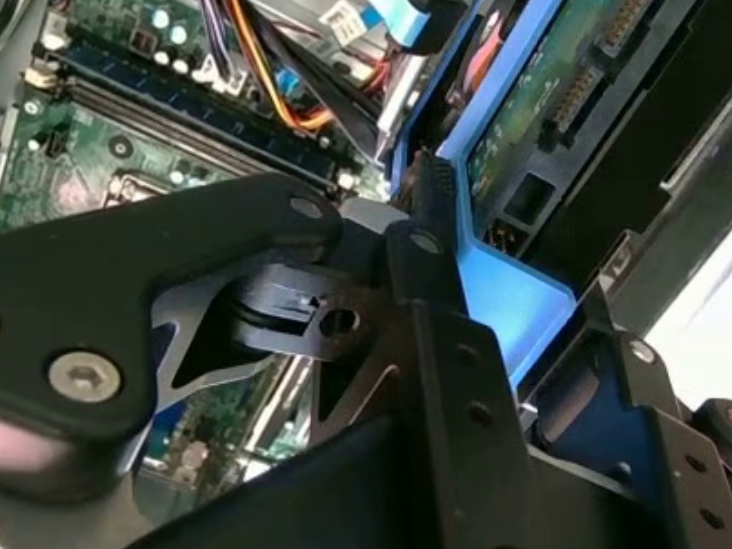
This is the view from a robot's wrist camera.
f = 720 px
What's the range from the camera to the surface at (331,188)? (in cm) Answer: 35.5 centimeters
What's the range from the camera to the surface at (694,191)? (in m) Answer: 0.197 meters
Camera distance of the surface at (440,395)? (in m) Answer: 0.080 meters
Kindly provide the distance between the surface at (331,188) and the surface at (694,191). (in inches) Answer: 7.6 inches
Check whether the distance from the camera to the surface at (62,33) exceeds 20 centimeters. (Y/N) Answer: Y
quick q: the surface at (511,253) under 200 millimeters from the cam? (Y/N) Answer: Y
